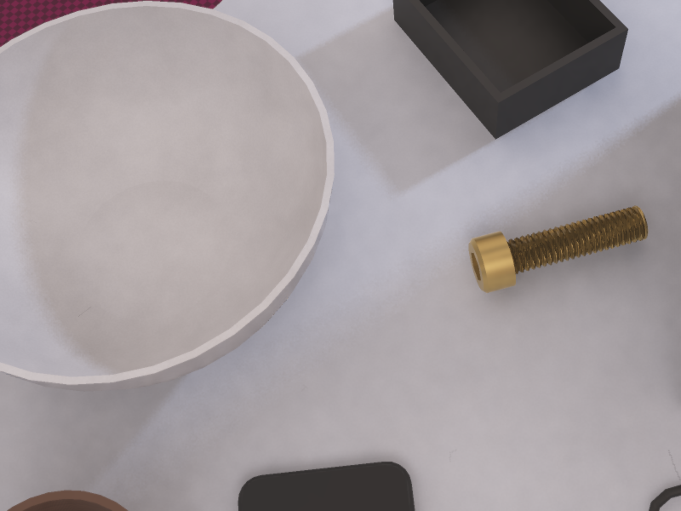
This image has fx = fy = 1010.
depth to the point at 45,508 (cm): 35
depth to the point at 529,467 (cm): 41
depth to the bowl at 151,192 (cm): 48
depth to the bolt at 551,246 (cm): 43
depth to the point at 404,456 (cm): 42
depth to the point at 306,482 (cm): 41
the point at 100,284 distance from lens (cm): 46
